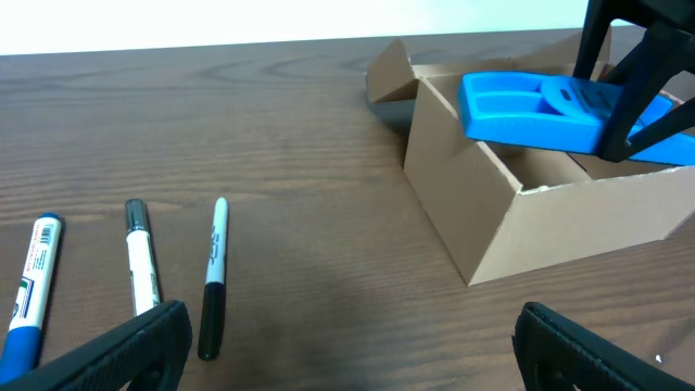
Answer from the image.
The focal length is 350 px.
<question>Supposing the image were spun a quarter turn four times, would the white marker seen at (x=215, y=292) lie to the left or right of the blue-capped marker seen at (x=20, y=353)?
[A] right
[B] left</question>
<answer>A</answer>
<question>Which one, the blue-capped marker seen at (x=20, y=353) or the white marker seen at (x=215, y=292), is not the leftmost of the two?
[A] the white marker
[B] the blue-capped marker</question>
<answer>A</answer>
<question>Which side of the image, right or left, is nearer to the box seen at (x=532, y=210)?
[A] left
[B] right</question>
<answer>B</answer>
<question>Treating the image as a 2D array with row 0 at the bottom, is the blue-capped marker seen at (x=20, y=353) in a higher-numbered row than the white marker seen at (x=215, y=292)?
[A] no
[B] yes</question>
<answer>A</answer>
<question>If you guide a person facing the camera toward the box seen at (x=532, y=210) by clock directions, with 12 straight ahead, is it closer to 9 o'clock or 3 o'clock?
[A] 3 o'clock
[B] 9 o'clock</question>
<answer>B</answer>
